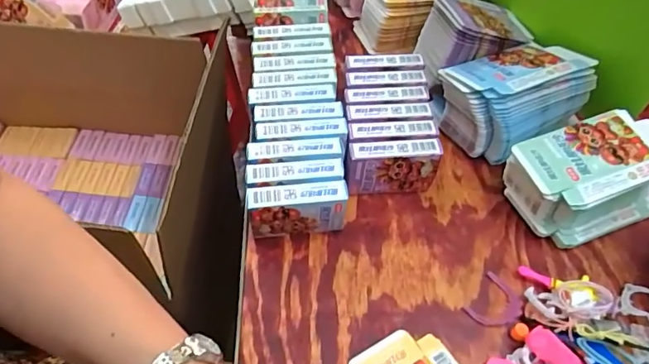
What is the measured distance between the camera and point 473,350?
42.9 centimetres

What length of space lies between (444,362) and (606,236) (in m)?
0.23

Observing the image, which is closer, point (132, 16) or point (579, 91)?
point (579, 91)

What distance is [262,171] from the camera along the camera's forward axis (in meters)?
0.45

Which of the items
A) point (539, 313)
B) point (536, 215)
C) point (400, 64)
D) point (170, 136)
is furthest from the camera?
point (170, 136)

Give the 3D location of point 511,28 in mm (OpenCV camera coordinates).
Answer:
(227, -187, 577)

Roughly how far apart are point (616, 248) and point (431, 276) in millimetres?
200

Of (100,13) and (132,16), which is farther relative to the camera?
(100,13)

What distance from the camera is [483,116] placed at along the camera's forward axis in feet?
1.67

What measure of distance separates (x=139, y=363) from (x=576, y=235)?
16.56 inches

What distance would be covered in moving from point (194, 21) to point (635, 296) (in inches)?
23.84

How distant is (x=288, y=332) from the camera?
428 millimetres

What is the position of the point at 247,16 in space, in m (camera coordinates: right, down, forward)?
(-0.103, -0.220, 0.631)

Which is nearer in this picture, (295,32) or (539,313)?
(539,313)

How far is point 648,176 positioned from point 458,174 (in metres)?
0.18

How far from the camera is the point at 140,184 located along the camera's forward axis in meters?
0.78

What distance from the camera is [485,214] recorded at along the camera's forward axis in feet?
1.67

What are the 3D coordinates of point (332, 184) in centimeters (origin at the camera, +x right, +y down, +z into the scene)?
(0.7, 0.2, 44.1)

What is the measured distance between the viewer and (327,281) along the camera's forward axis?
0.46 metres

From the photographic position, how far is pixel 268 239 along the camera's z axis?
1.575 ft

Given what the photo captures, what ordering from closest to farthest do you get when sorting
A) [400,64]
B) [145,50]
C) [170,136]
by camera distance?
[400,64]
[145,50]
[170,136]

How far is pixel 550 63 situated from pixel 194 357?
46.8cm

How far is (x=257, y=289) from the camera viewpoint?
44.8 centimetres
